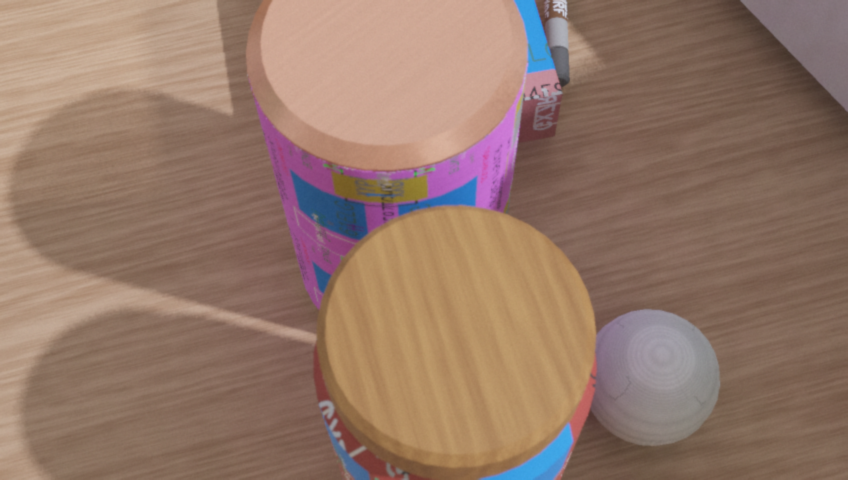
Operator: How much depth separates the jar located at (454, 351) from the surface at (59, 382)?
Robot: 0.130 m.
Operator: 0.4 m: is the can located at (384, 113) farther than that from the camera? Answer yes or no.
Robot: No.
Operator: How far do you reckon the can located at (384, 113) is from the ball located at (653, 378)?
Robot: 0.115 m.
